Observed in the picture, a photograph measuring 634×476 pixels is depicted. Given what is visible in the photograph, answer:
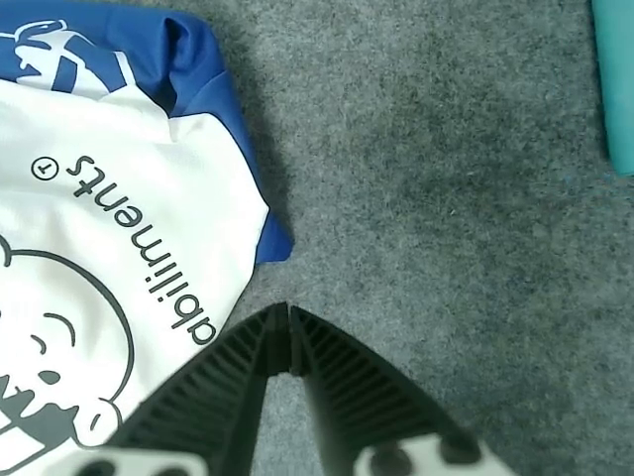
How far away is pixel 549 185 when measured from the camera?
0.808 ft

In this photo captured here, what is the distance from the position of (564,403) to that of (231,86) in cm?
24.5

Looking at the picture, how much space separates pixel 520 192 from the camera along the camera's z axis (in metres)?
0.248

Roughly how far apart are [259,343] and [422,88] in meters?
0.196

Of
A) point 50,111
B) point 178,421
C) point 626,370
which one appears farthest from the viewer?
point 626,370

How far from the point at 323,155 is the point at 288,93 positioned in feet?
0.136

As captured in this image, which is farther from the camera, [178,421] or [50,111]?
[50,111]

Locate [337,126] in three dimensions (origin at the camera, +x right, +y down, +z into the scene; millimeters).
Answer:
(13, -65, 258)

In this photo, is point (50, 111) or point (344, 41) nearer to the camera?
point (50, 111)

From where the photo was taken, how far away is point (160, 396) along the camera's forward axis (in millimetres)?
91

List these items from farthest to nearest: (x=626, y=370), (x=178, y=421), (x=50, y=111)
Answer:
1. (x=626, y=370)
2. (x=50, y=111)
3. (x=178, y=421)

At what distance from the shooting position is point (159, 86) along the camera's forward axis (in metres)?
0.220

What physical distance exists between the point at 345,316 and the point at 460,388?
74mm

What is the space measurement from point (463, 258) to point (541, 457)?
4.57 inches

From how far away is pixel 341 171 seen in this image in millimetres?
257

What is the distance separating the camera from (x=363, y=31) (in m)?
0.257

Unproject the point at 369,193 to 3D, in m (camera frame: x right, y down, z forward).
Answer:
(0.032, -0.026, 0.256)

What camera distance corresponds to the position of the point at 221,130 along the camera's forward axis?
0.728ft

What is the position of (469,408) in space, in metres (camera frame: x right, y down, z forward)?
(0.085, 0.094, 0.249)

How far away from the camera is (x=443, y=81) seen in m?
0.252

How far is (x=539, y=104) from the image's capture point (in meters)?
0.247

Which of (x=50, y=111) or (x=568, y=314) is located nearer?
(x=50, y=111)

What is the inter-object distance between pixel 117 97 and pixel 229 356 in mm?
162
